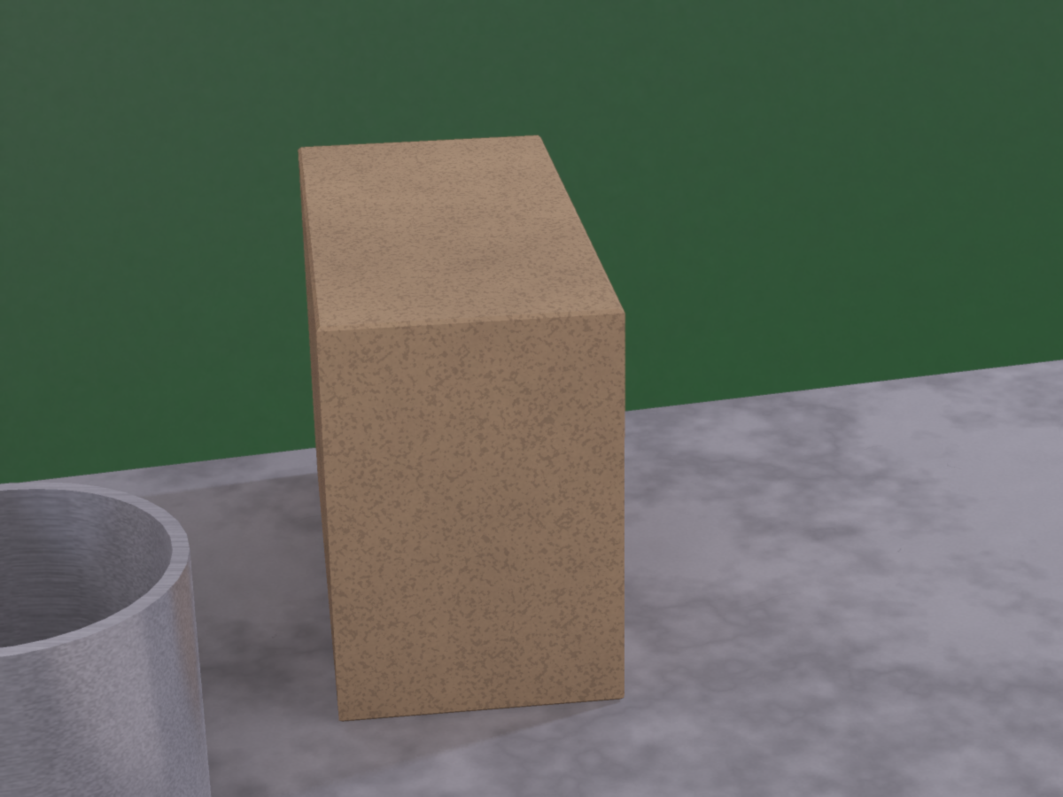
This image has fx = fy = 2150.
### How far into the scene is point (484, 293), counting from the camera, in centimeters? Format: JSON
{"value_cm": 45.3}

### Point (144, 299) closer than the box at (463, 429)? Format: JSON
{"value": false}

### What's the distance from my viewpoint to point (535, 548), in centimeters? Format: JSON
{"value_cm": 46.2}

### Give an estimate of the distance between point (628, 546) and the box at (463, 429). Report lengths in centimeters. Format: JSON
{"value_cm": 11.2}

### point (767, 678) further from lens than point (79, 762)
Format: JSON
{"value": true}

